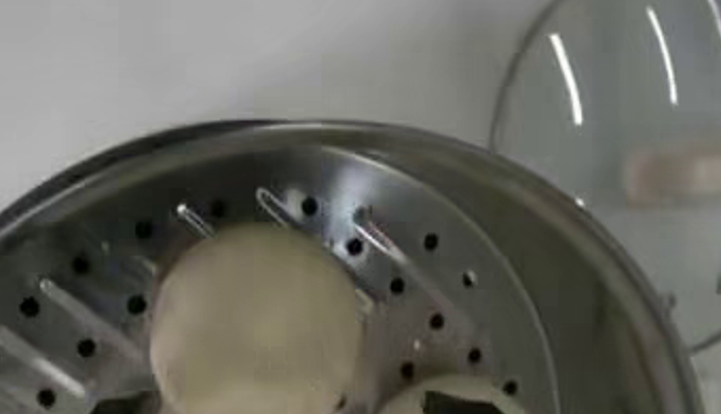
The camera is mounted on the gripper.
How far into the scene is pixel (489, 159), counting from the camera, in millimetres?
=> 213 millimetres.
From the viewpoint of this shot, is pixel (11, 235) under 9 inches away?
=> Yep.
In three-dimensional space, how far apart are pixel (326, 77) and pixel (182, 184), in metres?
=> 0.195 metres.
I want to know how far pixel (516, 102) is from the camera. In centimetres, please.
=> 47.4 centimetres.
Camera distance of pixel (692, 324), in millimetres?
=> 546 millimetres.
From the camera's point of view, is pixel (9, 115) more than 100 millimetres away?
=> Yep.
